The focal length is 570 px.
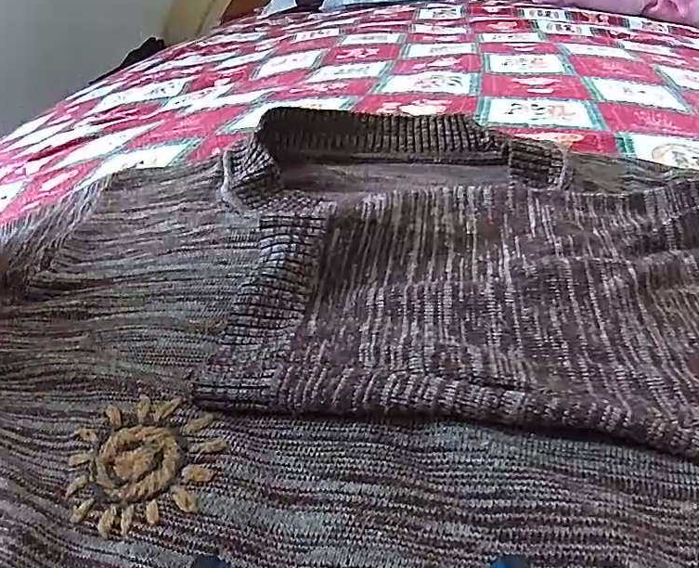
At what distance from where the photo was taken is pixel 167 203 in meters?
0.301

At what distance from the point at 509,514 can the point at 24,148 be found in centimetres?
72.0

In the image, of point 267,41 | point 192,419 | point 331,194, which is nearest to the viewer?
point 192,419

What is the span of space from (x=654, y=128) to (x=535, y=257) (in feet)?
0.779

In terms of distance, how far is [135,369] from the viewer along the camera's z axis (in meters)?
0.187

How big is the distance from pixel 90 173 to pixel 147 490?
34.4 cm

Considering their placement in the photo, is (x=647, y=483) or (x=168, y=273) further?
(x=168, y=273)

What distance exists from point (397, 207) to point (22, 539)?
17.9 cm

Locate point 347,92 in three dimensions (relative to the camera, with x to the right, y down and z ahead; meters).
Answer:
(-0.002, -0.169, 0.479)

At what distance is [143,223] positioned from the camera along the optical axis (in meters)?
0.287

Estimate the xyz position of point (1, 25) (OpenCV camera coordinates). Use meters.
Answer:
(-1.158, -0.967, 1.551)

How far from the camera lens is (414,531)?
0.394ft

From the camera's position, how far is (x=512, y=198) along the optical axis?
9.47 inches

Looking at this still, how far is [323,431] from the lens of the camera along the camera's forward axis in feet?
0.498

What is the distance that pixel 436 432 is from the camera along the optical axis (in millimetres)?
143

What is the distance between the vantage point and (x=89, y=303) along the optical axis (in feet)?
0.758

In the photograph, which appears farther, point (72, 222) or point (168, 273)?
point (72, 222)

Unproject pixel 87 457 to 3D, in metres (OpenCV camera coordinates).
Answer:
(-0.081, 0.049, 0.155)

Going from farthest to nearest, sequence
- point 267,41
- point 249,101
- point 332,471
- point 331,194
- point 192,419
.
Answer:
point 267,41, point 249,101, point 331,194, point 192,419, point 332,471

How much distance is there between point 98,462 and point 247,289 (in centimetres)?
8.1

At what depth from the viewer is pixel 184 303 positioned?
8.54 inches

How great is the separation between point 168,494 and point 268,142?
0.711ft

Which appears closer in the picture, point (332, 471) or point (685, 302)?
point (332, 471)
